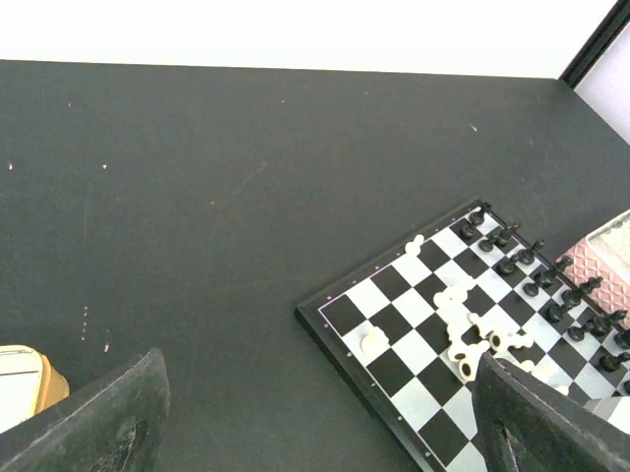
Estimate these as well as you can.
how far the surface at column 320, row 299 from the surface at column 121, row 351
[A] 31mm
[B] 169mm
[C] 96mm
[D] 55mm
B
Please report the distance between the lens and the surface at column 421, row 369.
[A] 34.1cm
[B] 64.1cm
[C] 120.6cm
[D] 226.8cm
A
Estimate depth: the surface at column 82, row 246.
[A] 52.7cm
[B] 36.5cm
B
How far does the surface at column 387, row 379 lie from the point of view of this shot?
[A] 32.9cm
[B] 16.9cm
A
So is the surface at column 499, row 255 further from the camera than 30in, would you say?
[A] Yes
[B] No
B
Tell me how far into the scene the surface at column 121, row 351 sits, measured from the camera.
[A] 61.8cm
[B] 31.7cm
B
